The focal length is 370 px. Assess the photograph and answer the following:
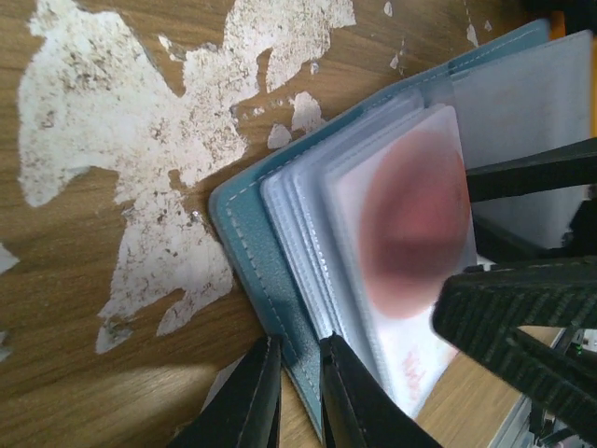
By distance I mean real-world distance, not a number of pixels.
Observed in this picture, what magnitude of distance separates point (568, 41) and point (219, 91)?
5.16 inches

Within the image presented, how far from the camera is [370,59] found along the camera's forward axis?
0.372 feet

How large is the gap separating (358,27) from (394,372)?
10.2 centimetres

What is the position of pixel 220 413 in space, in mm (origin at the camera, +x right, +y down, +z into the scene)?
(-12, 30, 58)

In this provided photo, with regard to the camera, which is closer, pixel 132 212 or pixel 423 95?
pixel 132 212

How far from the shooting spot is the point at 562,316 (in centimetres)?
6.7

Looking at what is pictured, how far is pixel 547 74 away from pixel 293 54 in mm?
97

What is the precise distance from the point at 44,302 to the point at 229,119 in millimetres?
50

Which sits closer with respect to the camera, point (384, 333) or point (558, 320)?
point (558, 320)

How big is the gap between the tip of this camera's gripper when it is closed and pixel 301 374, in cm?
0.8

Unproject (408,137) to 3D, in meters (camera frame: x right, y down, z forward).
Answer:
(0.030, -0.024, 0.097)

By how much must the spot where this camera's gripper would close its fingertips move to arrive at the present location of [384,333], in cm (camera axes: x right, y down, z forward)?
(2.3, -0.5, 0.6)

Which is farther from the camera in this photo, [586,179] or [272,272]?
[586,179]

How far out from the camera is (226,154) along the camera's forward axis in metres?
0.082

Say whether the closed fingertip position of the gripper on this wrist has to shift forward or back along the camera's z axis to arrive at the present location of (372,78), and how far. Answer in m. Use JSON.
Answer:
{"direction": "forward", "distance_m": 0.020}

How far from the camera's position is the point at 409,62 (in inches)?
5.06

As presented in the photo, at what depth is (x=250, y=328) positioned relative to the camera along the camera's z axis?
0.093 m

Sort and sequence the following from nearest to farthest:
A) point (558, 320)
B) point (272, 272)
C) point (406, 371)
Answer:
1. point (558, 320)
2. point (272, 272)
3. point (406, 371)

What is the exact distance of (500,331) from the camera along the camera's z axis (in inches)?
2.87

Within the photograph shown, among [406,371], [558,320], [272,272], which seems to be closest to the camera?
[558,320]

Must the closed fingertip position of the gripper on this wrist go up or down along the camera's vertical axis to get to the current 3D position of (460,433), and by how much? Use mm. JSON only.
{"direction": "down", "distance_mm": 88}

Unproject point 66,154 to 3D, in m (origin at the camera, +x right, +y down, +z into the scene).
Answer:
(-0.038, -0.012, 0.060)

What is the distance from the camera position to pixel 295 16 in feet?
0.297

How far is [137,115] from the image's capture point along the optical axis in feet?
0.222

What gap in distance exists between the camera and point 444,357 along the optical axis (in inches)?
5.00

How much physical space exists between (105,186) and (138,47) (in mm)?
26

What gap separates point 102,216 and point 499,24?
205mm
